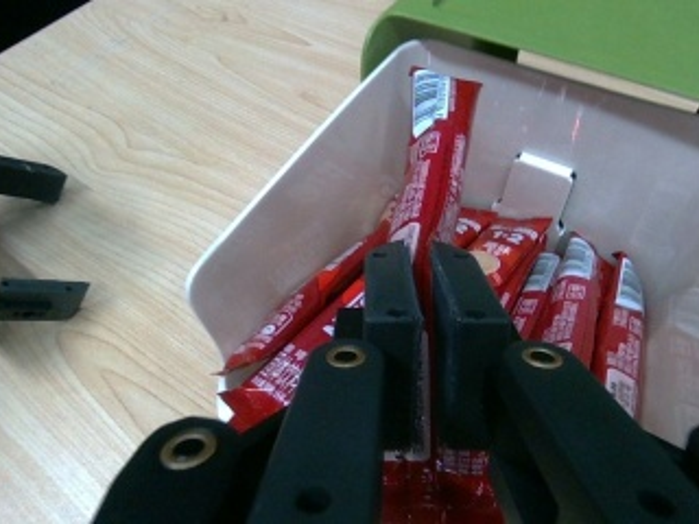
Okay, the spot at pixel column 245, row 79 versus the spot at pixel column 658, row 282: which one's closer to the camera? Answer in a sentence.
In the comparison between the spot at pixel column 245, row 79 and the spot at pixel column 658, row 282, the closer to the camera is the spot at pixel column 658, row 282.
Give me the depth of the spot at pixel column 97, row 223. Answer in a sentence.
The photo places the spot at pixel column 97, row 223 at a depth of 30.4 centimeters.
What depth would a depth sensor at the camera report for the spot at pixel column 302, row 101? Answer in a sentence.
The depth at the spot at pixel column 302, row 101 is 35.1 centimeters.
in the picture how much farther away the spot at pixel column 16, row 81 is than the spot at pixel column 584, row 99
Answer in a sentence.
The distance from the camera to the spot at pixel column 16, row 81 exceeds that to the spot at pixel column 584, row 99 by 23.8 centimeters.
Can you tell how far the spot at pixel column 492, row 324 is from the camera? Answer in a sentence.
The z-distance from the camera to the spot at pixel column 492, row 324 is 7.5 centimeters.
